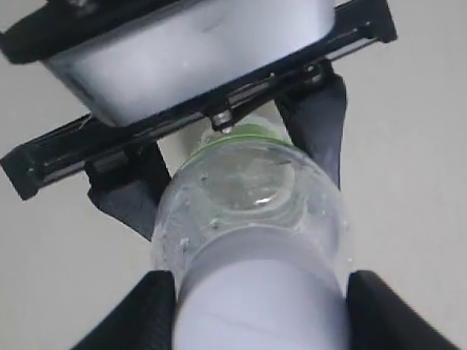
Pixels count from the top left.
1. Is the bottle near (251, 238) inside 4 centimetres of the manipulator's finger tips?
Yes.
